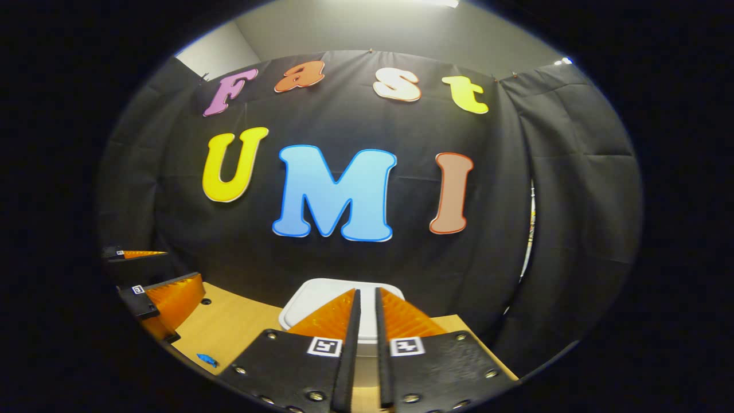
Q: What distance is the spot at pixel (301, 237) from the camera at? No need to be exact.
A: About 52 cm
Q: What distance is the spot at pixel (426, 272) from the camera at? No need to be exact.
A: About 58 cm
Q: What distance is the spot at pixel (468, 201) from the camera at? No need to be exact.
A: About 57 cm
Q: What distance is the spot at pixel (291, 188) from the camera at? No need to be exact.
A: About 50 cm
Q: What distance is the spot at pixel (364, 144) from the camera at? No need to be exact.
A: About 52 cm
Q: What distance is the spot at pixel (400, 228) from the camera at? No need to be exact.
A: About 55 cm
